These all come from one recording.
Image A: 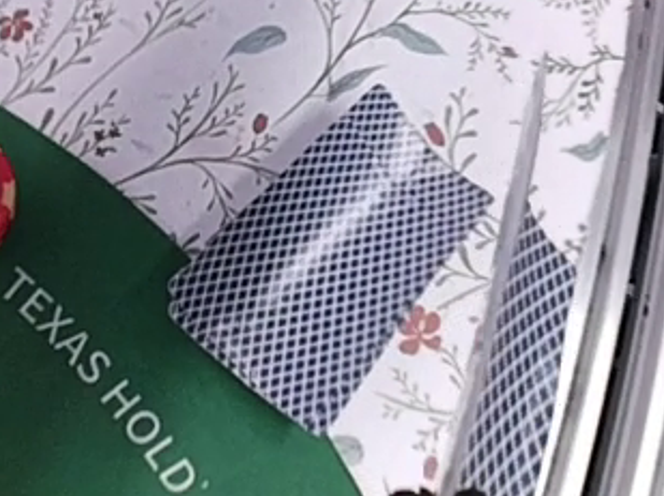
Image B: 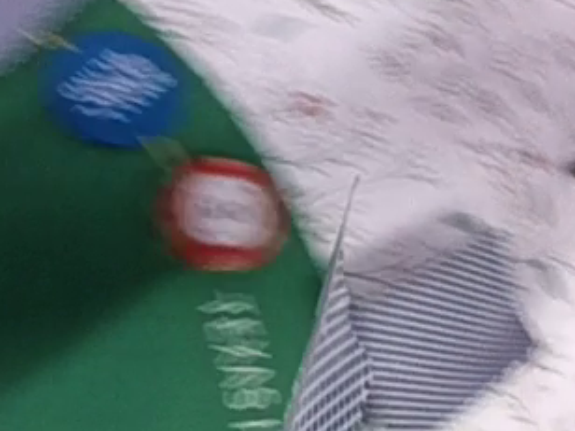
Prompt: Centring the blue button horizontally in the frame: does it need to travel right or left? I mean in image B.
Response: right

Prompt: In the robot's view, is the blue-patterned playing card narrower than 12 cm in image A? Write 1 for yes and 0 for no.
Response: 1

